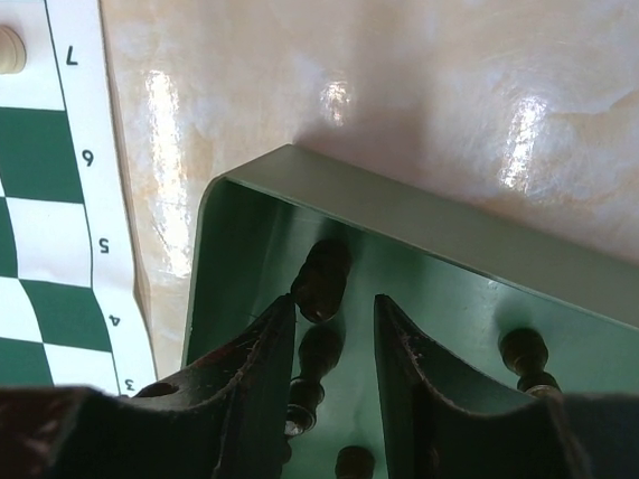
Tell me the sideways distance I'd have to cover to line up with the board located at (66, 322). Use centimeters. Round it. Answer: left 13
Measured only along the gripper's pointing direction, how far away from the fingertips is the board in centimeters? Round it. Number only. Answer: 2
